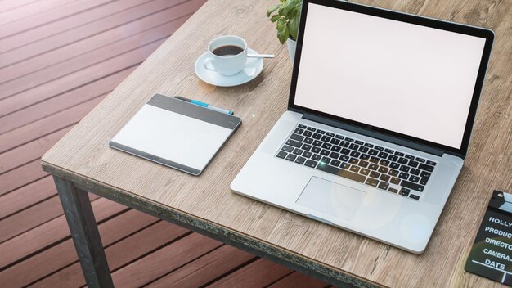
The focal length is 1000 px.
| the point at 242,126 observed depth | 1.97 metres |
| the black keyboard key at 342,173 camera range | 1.84 metres |
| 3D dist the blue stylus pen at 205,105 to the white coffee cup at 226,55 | 0.14 metres |
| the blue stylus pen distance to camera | 2.02 metres |
